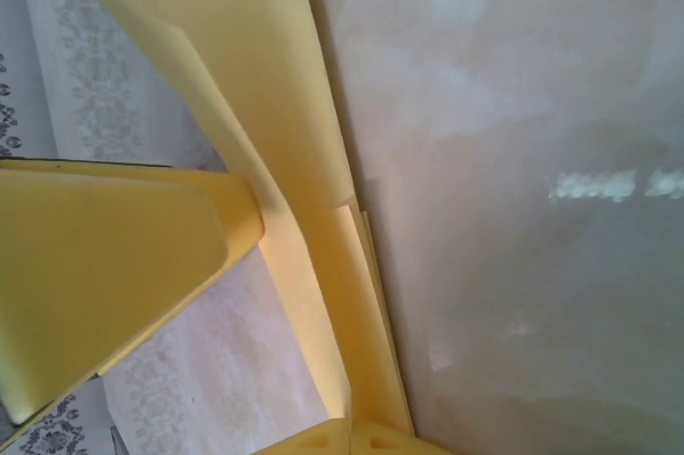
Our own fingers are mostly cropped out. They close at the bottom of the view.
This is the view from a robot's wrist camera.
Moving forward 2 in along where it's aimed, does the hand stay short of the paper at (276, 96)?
No
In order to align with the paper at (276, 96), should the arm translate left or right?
Left
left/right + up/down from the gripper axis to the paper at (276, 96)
0.6 in left; 2.6 in up
